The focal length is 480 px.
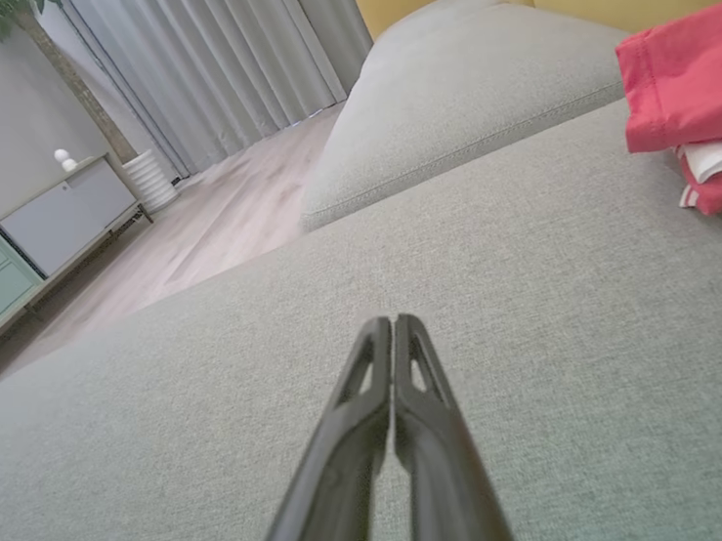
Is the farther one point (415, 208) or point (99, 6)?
point (99, 6)

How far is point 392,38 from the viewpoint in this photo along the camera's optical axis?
1872 mm

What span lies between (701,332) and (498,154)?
0.927 ft

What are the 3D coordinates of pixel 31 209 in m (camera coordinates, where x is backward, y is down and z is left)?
(-2.371, -0.289, 1.566)

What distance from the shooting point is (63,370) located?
488mm

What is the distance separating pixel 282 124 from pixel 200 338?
12.040 ft

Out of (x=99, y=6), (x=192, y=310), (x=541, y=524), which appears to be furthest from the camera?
(x=99, y=6)

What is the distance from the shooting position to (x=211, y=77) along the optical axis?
12.162 ft

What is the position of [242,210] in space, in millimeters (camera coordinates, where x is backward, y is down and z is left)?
(-2325, -281, 555)

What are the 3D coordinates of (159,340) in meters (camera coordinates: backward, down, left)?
(-0.415, 0.060, 0.170)

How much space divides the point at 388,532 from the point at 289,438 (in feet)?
0.26

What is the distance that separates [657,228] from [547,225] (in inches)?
2.33

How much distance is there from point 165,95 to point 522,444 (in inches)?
164.73

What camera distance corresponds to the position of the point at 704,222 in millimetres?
222

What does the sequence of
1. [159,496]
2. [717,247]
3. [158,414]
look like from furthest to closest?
1. [158,414]
2. [159,496]
3. [717,247]

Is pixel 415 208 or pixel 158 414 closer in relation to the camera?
pixel 158 414

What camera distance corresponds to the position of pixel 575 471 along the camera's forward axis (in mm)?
160

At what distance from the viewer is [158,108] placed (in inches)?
152.10

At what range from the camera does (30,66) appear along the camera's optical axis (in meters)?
3.15

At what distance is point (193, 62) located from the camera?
366.4cm

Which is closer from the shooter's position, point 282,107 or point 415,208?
point 415,208

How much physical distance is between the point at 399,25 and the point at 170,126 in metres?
2.34

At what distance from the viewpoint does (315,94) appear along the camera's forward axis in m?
3.66
